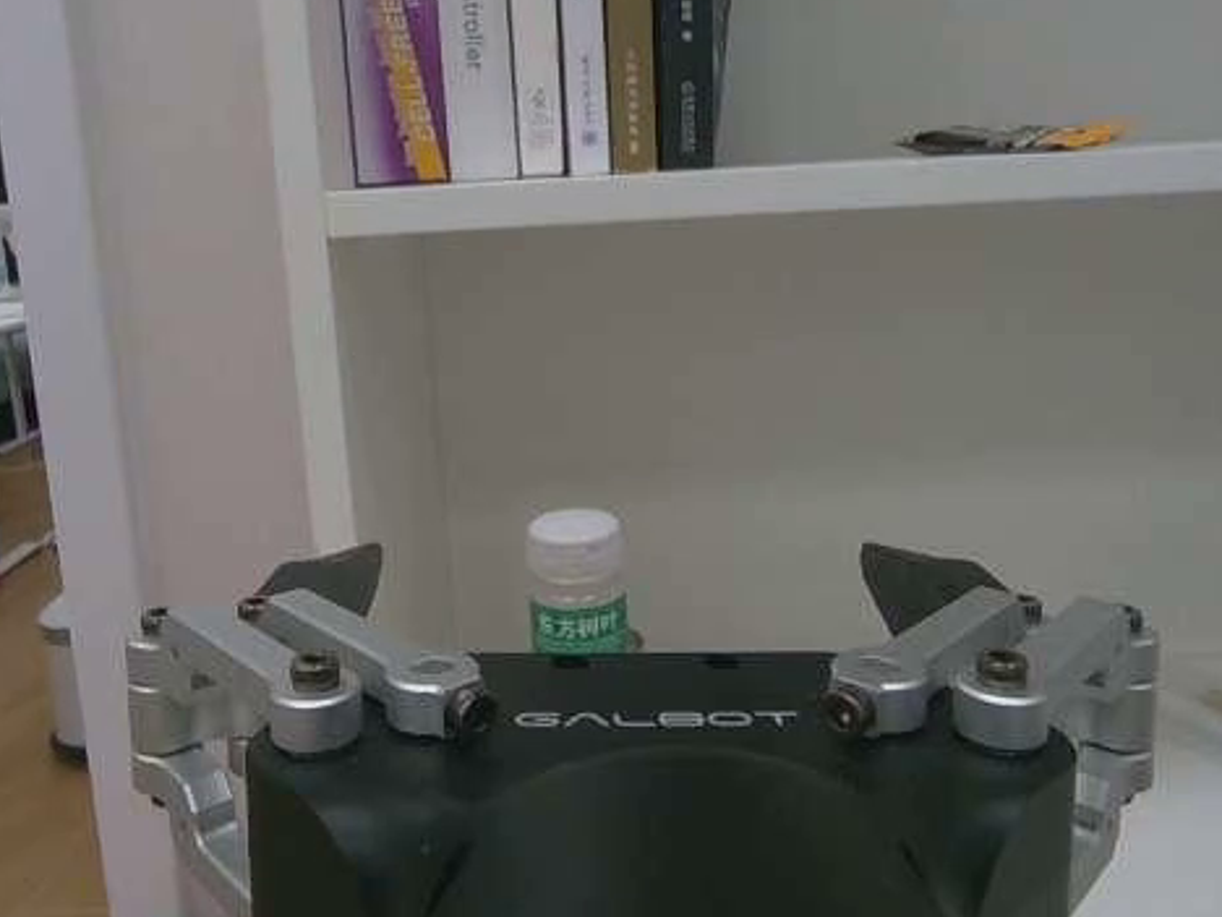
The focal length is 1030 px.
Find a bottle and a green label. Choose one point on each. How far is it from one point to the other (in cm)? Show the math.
Bottle: pixel (575, 547), depth ≈ 41.8 cm
Green label: pixel (594, 628), depth ≈ 42.1 cm
Offset across the image ≈ 3.5 cm
Depth offset = 42.1 − 41.8 = 0.3 cm
Distance = √(offset across the image² + depth offset²) = √(3.5² + 0.3²) = 3.5 cm
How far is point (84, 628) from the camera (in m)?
0.700
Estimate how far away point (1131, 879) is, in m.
0.488
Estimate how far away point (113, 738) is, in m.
0.717
